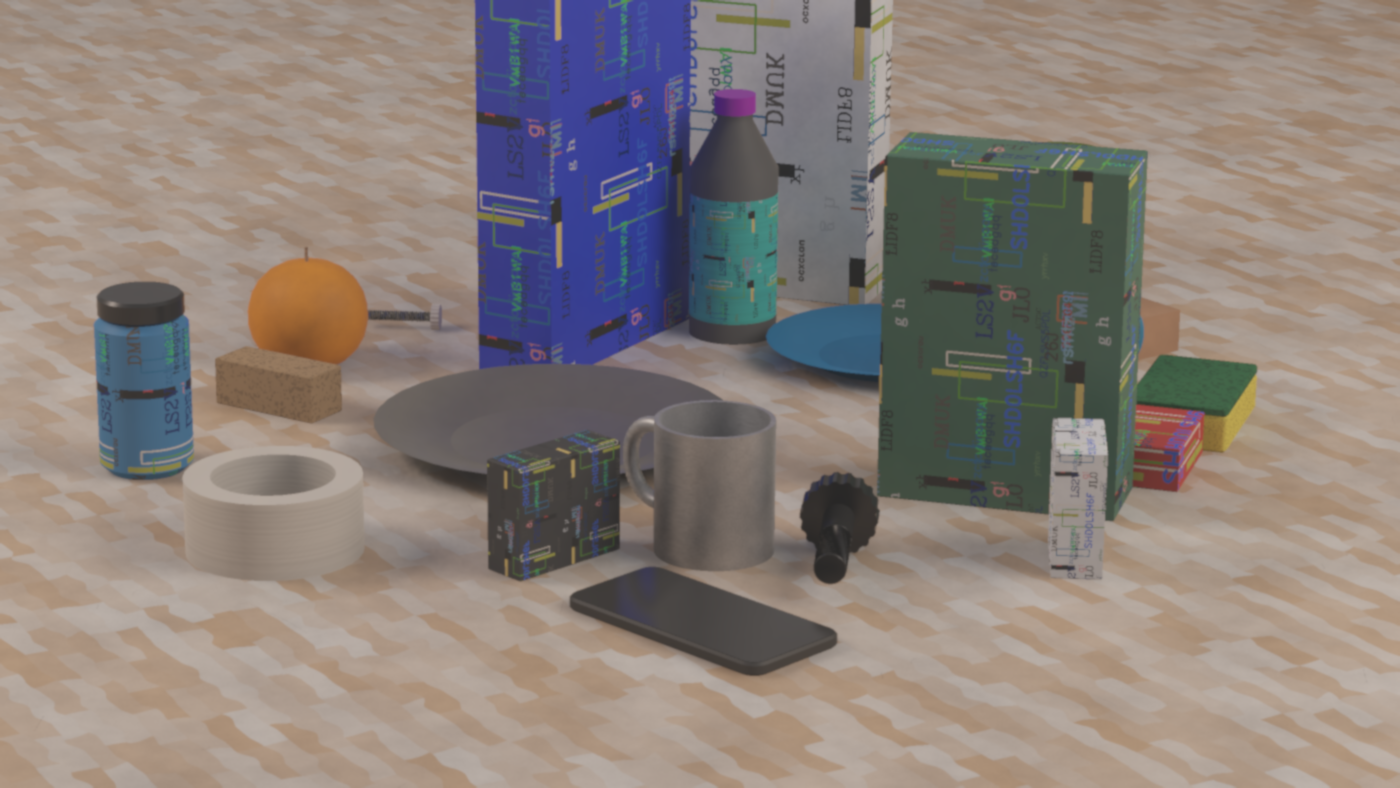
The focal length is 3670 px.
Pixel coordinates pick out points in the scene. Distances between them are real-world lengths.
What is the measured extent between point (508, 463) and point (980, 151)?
359 mm

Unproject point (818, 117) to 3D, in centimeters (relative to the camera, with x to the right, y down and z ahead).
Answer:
(8.7, -20.3, 269.9)

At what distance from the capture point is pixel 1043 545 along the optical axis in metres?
2.249

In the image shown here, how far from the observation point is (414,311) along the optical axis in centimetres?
266.5

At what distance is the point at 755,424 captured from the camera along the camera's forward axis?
2.236 metres

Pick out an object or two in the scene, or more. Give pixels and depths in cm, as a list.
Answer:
- box [1006, 315]: 227.0 cm

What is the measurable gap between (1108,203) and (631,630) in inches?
15.82

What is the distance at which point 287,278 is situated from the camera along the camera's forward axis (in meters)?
2.537

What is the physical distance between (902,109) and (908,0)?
0.479 m

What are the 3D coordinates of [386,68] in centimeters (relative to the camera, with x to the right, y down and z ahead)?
(-29.6, -30.8, 346.7)

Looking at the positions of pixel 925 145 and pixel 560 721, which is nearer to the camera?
pixel 560 721

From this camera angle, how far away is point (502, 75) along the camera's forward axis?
8.196 ft

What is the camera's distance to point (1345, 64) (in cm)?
351.5

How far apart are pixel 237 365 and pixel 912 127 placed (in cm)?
95.3

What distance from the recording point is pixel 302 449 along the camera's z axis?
7.423 feet

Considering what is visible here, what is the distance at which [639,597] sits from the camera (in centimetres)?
213.7

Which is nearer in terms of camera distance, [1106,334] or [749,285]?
[1106,334]
